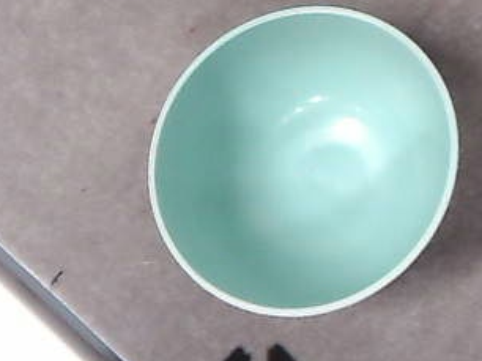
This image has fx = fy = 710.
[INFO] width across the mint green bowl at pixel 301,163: 4.9 inches
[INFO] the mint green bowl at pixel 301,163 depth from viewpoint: 12.8 inches
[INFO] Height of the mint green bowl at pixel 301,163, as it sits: 1.8 inches
